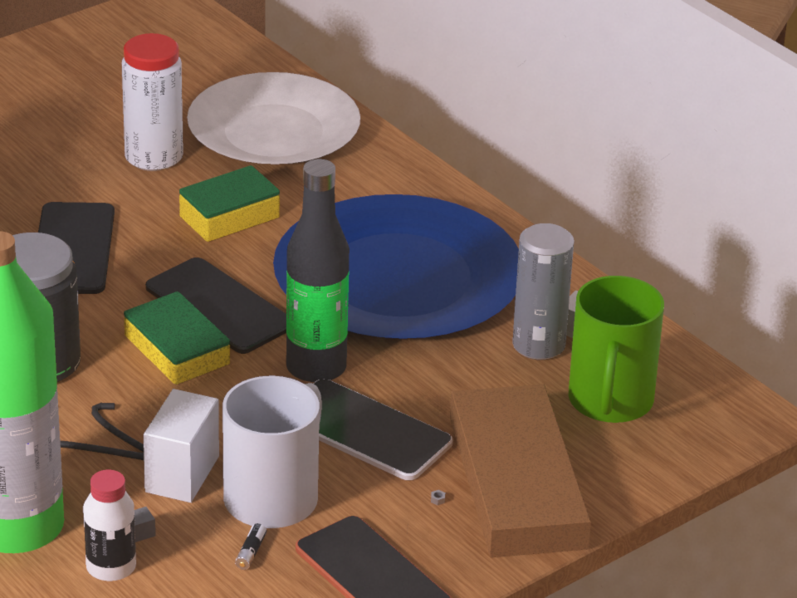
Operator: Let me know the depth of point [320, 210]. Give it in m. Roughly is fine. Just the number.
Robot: 2.6
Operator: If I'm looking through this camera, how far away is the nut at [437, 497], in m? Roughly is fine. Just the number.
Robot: 2.5
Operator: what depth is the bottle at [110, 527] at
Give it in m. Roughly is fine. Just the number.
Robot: 2.4
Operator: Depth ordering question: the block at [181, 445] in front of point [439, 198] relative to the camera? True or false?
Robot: True
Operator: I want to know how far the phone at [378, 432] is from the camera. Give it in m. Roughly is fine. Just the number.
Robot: 2.6
